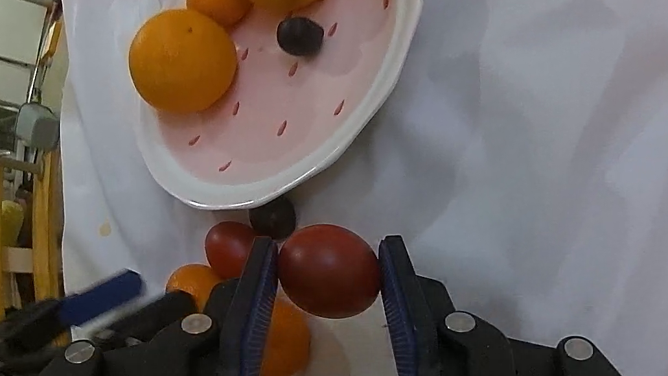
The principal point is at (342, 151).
Prompt: Hey, could you tell me where the dark grape sits relative to the gripper camera? Give me x, y, z in mm, with the axes defined as x forward, y right, z down.
Response: (197, -15, -57)

